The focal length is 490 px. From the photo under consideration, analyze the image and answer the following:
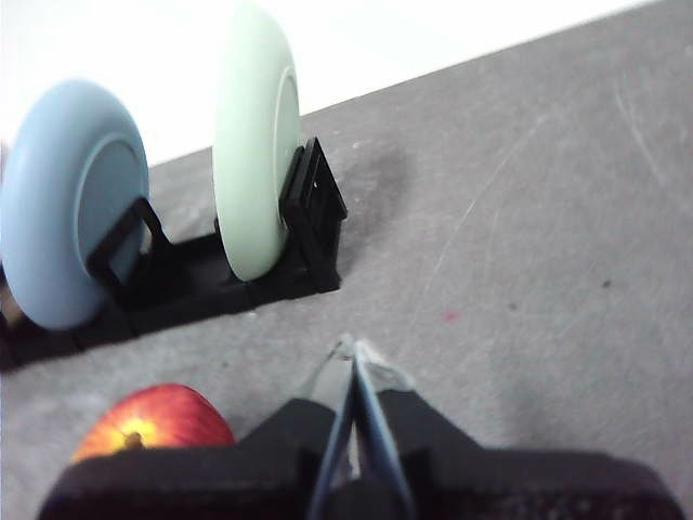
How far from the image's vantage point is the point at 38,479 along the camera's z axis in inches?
12.30

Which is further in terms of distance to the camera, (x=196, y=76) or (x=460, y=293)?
(x=196, y=76)

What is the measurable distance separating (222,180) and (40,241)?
0.467 ft

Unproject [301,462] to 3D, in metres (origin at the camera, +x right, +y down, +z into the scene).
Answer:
(-0.007, 0.025, 0.060)

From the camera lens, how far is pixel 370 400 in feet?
0.315

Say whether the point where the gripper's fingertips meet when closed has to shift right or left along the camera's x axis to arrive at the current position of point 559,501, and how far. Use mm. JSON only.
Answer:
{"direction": "right", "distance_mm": 22}

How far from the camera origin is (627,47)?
0.539 metres

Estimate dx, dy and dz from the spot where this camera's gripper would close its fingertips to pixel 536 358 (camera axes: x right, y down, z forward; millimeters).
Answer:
(96, 27, 124)

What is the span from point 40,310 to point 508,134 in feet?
1.380

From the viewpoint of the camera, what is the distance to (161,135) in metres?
0.791

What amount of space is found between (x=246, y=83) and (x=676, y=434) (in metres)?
0.277

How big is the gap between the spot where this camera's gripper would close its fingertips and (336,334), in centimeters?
19.6

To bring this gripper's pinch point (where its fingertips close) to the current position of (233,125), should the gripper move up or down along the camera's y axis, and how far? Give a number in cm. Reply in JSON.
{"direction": "up", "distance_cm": 10.2}

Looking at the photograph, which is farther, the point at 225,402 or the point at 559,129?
the point at 559,129

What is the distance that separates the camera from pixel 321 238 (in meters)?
0.365

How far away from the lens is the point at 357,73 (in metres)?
0.722

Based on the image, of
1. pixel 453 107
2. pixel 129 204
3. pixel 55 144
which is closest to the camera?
pixel 55 144

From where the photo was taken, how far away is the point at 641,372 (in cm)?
23.2

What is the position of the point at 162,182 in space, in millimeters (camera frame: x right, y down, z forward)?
(-285, -113, 726)

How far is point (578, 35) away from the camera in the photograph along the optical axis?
0.620 m

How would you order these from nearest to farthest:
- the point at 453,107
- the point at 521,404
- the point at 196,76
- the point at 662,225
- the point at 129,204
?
the point at 521,404 → the point at 662,225 → the point at 129,204 → the point at 453,107 → the point at 196,76

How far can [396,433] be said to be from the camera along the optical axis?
0.084 metres

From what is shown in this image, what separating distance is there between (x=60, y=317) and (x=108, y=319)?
37mm

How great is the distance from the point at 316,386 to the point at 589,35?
0.662m

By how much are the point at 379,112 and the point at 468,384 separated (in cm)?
47.1

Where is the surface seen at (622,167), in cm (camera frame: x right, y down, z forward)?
(19.8, -6.8, 36.4)

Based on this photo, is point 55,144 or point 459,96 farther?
point 459,96
